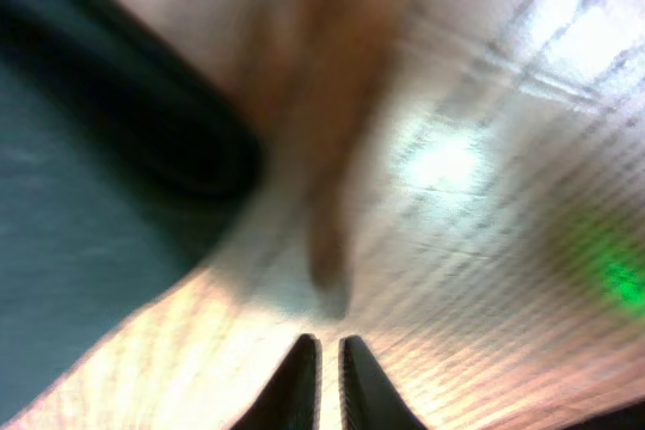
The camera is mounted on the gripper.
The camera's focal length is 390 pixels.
To center on the grey garment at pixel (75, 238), the arm must translate left.
By my estimate, the grey garment is three inches from the camera.
